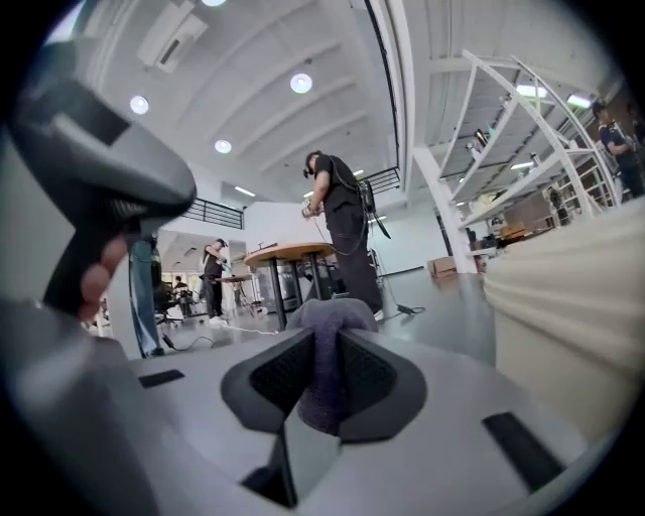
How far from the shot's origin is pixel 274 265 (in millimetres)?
1430

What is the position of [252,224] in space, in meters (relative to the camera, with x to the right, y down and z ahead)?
(-2.569, -1.037, 5.119)

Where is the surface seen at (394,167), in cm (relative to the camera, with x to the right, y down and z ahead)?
(244.5, -295.6, 458.7)

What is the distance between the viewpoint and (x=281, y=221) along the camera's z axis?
4586 mm

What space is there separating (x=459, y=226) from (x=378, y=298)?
1.879 m

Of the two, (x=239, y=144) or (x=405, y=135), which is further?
(x=239, y=144)

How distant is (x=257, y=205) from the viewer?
5.167 meters

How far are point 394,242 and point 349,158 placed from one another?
443.2 centimetres

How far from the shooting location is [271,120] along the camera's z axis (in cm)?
406.7

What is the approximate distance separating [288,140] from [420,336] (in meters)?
6.805

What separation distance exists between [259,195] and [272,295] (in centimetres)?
583.8

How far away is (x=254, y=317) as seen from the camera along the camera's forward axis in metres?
2.269

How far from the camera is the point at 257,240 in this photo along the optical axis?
192.82 inches

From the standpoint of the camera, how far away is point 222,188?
211.75 inches

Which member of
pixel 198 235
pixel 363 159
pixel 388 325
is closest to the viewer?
pixel 388 325

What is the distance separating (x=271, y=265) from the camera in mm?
1427

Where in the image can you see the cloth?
[325,362]

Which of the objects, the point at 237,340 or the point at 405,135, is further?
the point at 405,135
